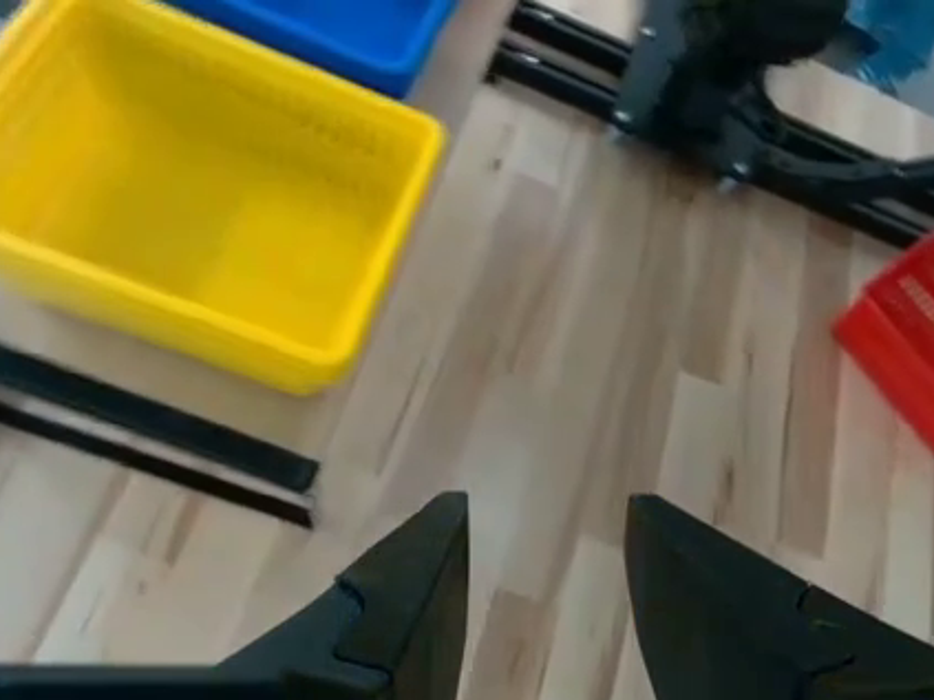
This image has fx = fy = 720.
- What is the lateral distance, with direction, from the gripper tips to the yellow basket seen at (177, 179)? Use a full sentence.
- With respect to the gripper tips, the lateral displacement of the yellow basket seen at (177, 179) is 15.2 cm to the left.
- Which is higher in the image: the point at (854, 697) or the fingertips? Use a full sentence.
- In the image, the fingertips appear higher than the point at (854, 697).
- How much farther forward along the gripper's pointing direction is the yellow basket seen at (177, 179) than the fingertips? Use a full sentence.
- Along the tool axis, the yellow basket seen at (177, 179) sits beyond the tool tip by 23.3 cm.
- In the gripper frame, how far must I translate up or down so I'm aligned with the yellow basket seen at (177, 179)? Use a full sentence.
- The up/down offset of the yellow basket seen at (177, 179) from the tool axis, in gripper coordinates, is 4.1 cm up.
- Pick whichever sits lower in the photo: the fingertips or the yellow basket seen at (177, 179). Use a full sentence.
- In the photo, the fingertips appear lower than the yellow basket seen at (177, 179).
